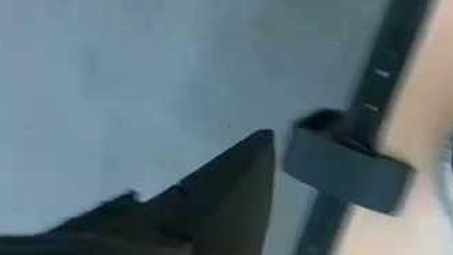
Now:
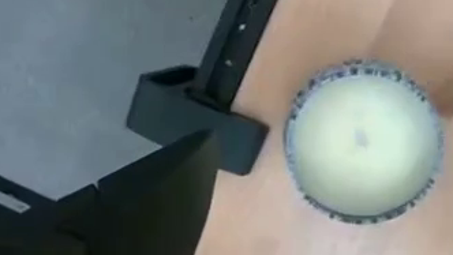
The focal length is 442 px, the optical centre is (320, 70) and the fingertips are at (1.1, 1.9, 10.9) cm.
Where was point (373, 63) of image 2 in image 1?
out of view
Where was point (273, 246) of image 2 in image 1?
out of view
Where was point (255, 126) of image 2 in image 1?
[402, 167]
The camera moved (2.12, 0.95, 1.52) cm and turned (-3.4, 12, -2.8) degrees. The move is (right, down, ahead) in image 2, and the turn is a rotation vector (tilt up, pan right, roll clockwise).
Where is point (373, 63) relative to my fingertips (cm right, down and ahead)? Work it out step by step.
Same point in image 1: out of view, so can't triangulate
Depth ≈ 17.5 cm
Right of the camera = (x − centre x) × depth ÷ focal length = (373 − 320) × 17.5 ÷ 442 = 2.1 cm
Down from the camera = (y − centre y) × depth ÷ focal length = (63 − 70) × 17.5 ÷ 442 = -0.3 cm
From the fingertips = (right, down, depth) − fingertips = (2.1, -0.3, 17.5) − (1.1, 1.9, 10.9) = (1.0, -2.2, 6.6) cm
Would the fingertips close on that exact spot? no
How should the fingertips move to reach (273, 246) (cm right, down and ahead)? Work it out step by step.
Same point in image 1: out of view, so can't triangulate
Depth ≈ 20.6 cm
Right of the camera = (x − centre x) × depth ÷ focal length = (273 − 320) × 20.6 ÷ 442 = -2.2 cm
Down from the camera = (y − centre y) × depth ÷ focal length = (246 − 70) × 20.6 ÷ 442 = 8.2 cm
From the fingertips = (right, down, depth) − fingertips = (-2.2, 8.2, 20.6) − (1.1, 1.9, 10.9) = (-3.3, 6.3, 9.7) cm
Would the fingertips close on that exact spot? no
